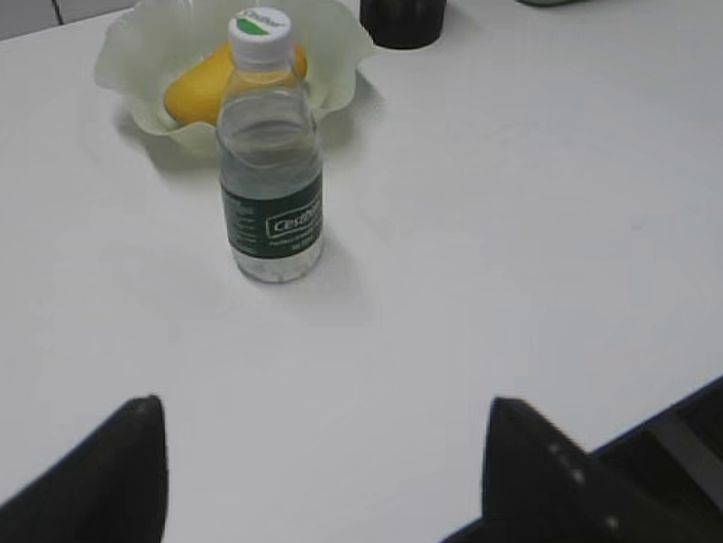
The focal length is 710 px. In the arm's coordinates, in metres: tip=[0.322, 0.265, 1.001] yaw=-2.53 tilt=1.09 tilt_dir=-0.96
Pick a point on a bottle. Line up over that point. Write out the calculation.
Bottle: at (266, 128)
Going straight down, the gripper lands: below the picture
Gap right in the picture: about -0.025 m
Gap up in the picture: about 0.245 m
Picture right, in the arm's axes = (cos(yaw), sin(yaw)) = (cos(-2.53), sin(-2.53)) = (-0.819, -0.574)
Picture up, in the arm's axes = (-sin(yaw), cos(yaw)) = (0.574, -0.819)
Move = gap right * picture right + gap up * picture up = -0.025 * (-0.819, -0.574) + 0.245 * (0.574, -0.819) = (0.161, -0.186) m
Target = tip + move = (0.322, 0.265) + (0.161, -0.186) = (0.483, 0.079) m
Length of the move = sqrt(0.161^2 + (-0.186)^2) = 0.246 m
Lined up to begin with (within 0.02 m)? 0.246 >= 0.02, so no
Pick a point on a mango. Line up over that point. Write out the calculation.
Mango: at (195, 94)
Going straight down, the gripper lands: below the picture
Gap right in the picture: about -0.087 m
Gap up in the picture: about 0.385 m
Picture right, in the arm's axes = (cos(yaw), sin(yaw)) = (cos(-2.53), sin(-2.53)) = (-0.819, -0.574)
Picture up, in the arm's axes = (-sin(yaw), cos(yaw)) = (0.574, -0.819)
Move = gap right * picture right + gap up * picture up = -0.087 * (-0.819, -0.574) + 0.385 * (0.574, -0.819) = (0.292, -0.265) m
Target = tip + move = (0.322, 0.265) + (0.292, -0.265) = (0.614, 0.000) m
Length of the move = sqrt(0.292^2 + (-0.265)^2) = 0.394 m
Lined up to begin with (within 0.02 m)? 0.394 >= 0.02, so no
